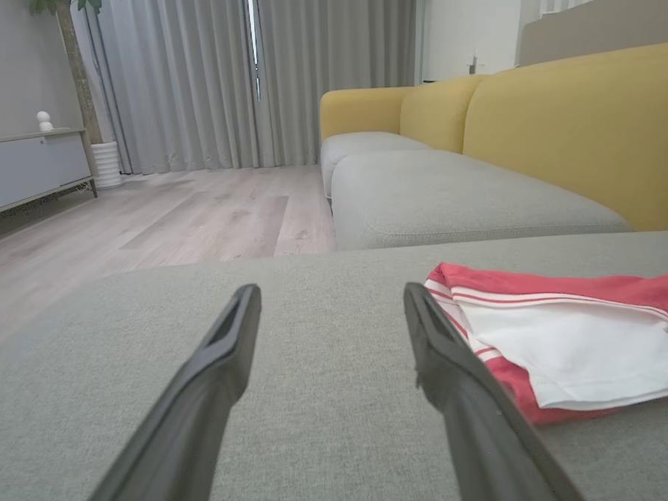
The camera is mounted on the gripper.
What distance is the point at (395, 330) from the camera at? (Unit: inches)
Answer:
Roughly 11.8 in
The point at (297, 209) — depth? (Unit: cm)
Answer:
Roughly 211.4 cm
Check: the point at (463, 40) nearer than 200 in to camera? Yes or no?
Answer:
Yes
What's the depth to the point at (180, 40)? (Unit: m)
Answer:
Roughly 3.293 m
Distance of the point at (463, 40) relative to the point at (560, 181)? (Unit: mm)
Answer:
Roughly 1773 mm
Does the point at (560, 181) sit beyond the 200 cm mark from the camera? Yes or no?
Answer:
No
